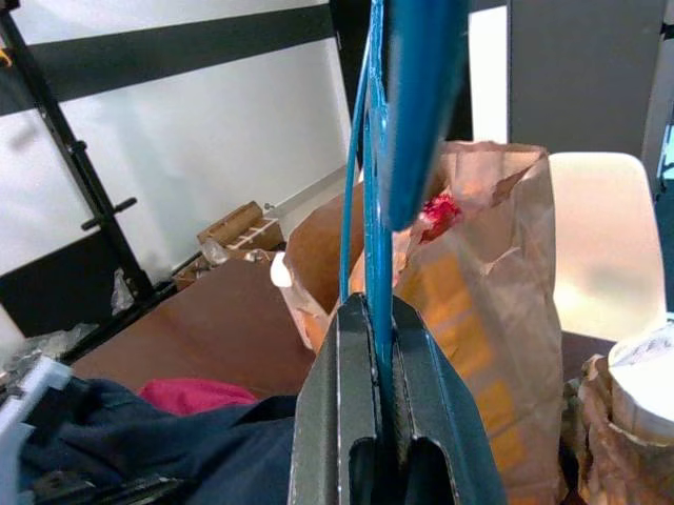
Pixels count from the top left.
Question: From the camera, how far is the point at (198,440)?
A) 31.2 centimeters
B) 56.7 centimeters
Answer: A) 31.2 centimeters

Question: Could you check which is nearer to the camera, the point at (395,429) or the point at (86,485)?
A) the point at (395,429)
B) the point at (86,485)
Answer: A) the point at (395,429)

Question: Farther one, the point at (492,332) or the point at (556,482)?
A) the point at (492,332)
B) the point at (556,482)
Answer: B) the point at (556,482)

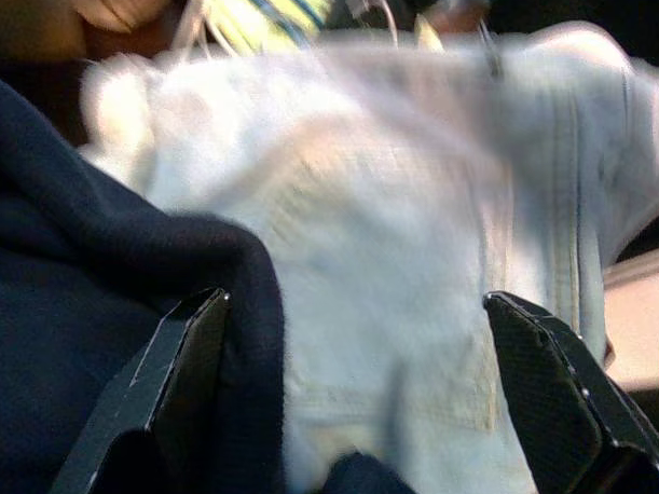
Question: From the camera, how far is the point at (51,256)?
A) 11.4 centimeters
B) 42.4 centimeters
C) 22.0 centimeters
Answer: A) 11.4 centimeters

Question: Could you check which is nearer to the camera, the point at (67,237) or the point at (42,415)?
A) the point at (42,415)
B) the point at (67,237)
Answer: A) the point at (42,415)

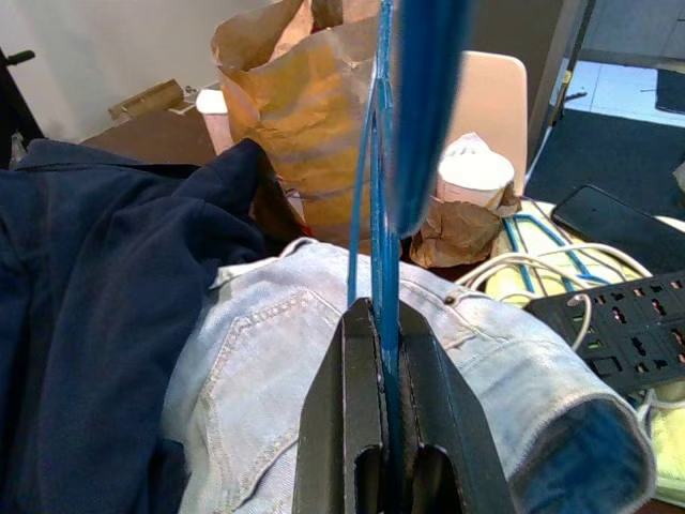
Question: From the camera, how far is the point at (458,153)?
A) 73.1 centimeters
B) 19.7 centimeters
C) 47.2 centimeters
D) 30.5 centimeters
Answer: C) 47.2 centimeters

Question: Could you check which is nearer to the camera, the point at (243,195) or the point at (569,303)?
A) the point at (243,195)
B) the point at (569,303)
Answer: B) the point at (569,303)

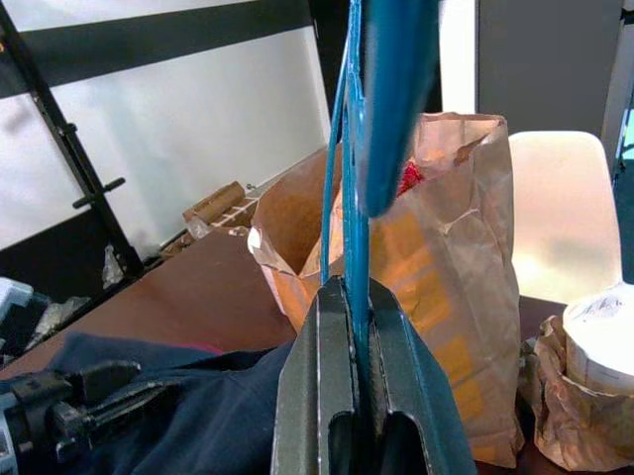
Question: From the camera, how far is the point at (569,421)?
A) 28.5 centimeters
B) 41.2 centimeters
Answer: A) 28.5 centimeters

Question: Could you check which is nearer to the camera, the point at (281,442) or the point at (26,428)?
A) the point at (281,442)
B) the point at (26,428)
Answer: A) the point at (281,442)

